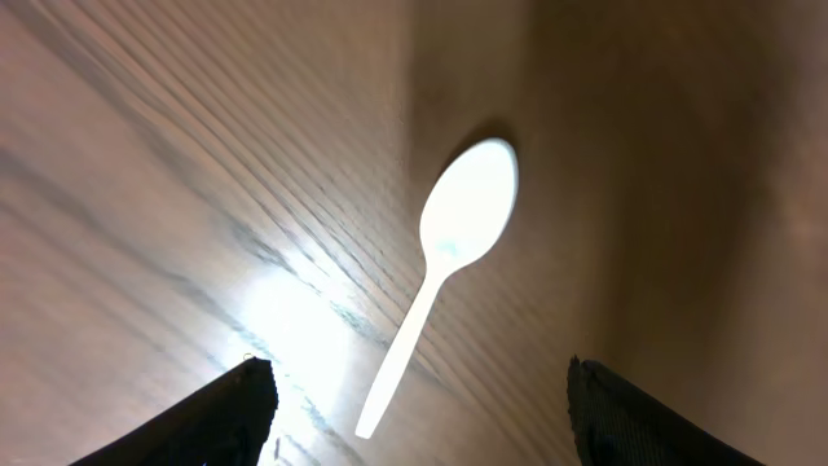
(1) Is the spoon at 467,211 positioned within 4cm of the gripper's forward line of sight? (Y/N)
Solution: Y.
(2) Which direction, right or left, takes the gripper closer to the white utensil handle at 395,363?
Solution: left
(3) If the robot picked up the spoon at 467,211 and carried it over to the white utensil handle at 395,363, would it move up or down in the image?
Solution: down
